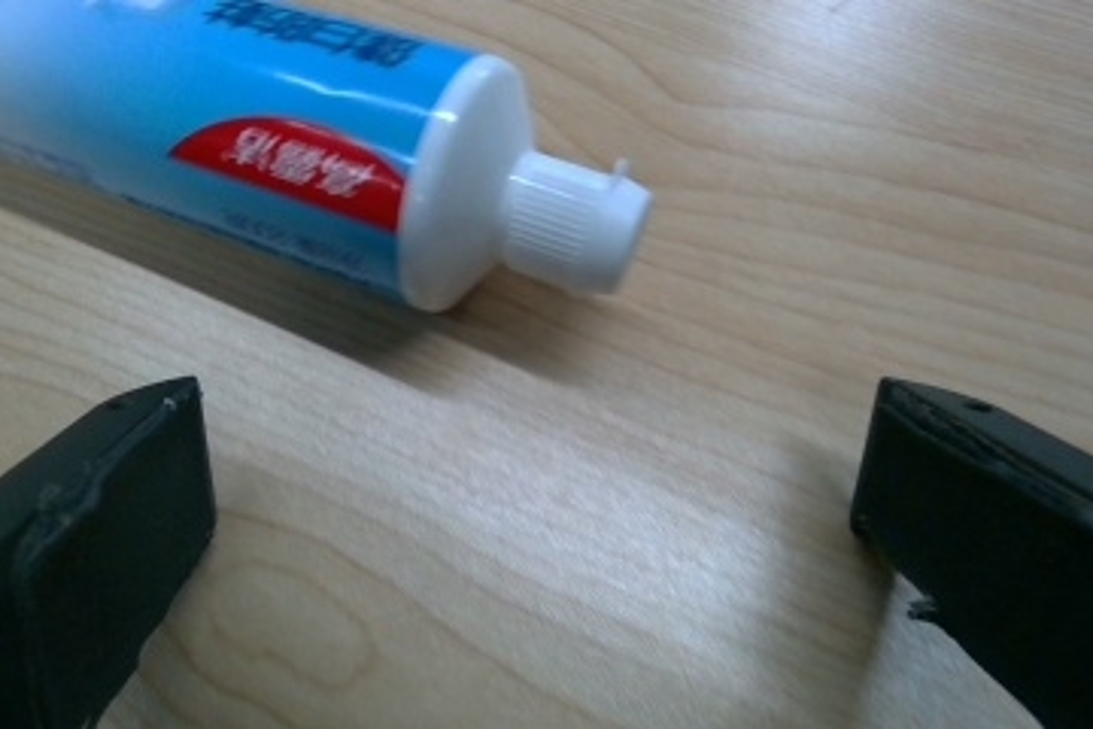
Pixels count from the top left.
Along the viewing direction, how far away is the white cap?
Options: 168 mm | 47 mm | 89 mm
89 mm

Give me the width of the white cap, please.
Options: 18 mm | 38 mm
18 mm

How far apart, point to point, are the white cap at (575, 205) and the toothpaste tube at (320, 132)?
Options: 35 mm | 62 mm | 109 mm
35 mm

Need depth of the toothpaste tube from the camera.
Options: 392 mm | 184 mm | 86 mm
86 mm

